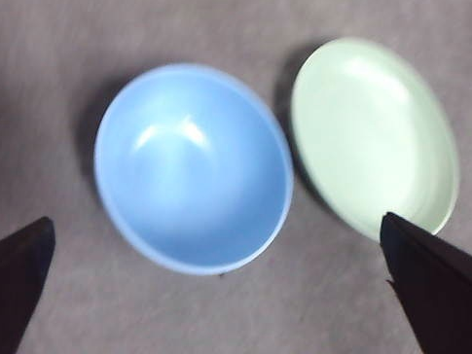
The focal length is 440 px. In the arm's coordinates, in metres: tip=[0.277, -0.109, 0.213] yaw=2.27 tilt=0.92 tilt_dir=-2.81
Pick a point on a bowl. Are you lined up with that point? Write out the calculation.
Bowl: at (194, 163)
Spot straight below the gripper: (91, 295)
Offset right in the picture ≈ 0.061 m
Offset up in the picture ≈ 0.093 m
Picture right, in the arm's axes = (cos(yaw), sin(yaw)) = (cos(2.27), sin(2.27)) = (-0.644, 0.765)
Picture up, in the arm's axes = (-sin(yaw), cos(yaw)) = (-0.765, -0.644)
Move = offset right · picture right + offset up · picture up = 0.061 · (-0.644, 0.765) + 0.093 · (-0.765, -0.644) = (-0.110, -0.013) m
Goal = tip + move = (0.277, -0.109) + (-0.110, -0.013) = (0.167, -0.122) m
Length of the move = √((-0.110)² + (-0.013)²) = 0.111 m
Lined up (within 0.02 m)? 0.111 ≥ 0.02, so no
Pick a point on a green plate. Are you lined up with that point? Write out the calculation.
Green plate: at (375, 139)
Spot straight below the gripper: (91, 295)
Offset right in the picture ≈ 0.254 m
Offset up in the picture ≈ 0.153 m
Picture right, in the arm's axes = (cos(yaw), sin(yaw)) = (cos(2.27), sin(2.27)) = (-0.644, 0.765)
Picture up, in the arm's axes = (-sin(yaw), cos(yaw)) = (-0.765, -0.644)
Move = offset right · picture right + offset up · picture up = 0.254 · (-0.644, 0.765) + 0.153 · (-0.765, -0.644) = (-0.281, 0.096) m
Goal = tip + move = (0.277, -0.109) + (-0.281, 0.096) = (-0.004, -0.013) m
Length of the move = √((-0.281)² + 0.096²) = 0.297 m
Lined up (within 0.02 m)? 0.297 ≥ 0.02, so no
